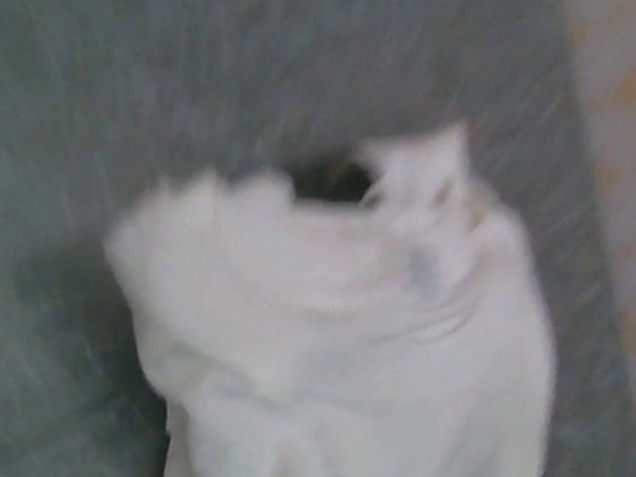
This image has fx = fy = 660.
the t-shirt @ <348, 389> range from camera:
24.4 centimetres
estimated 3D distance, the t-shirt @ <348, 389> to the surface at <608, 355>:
33.6 centimetres
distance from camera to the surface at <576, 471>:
43.5 centimetres
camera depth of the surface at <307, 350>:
23.3 centimetres
